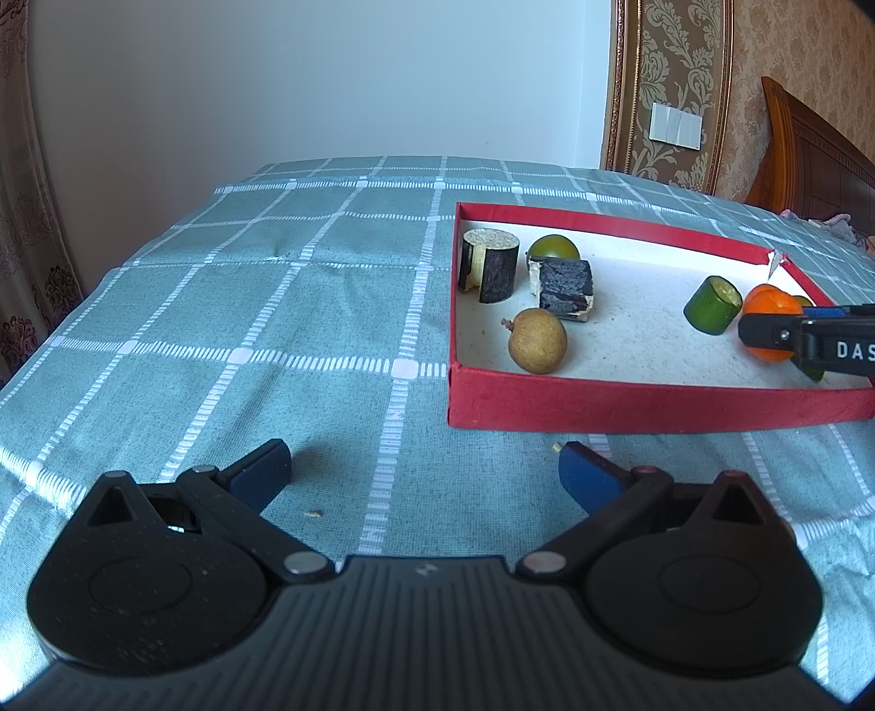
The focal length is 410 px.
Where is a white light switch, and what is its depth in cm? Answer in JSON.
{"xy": [676, 127], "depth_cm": 69.5}
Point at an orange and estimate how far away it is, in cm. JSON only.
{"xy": [773, 299], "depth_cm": 20.0}
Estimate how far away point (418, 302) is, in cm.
24.2
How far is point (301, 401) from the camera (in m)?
0.176
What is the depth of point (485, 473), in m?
0.149
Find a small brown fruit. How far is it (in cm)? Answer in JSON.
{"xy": [539, 339], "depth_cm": 17.2}
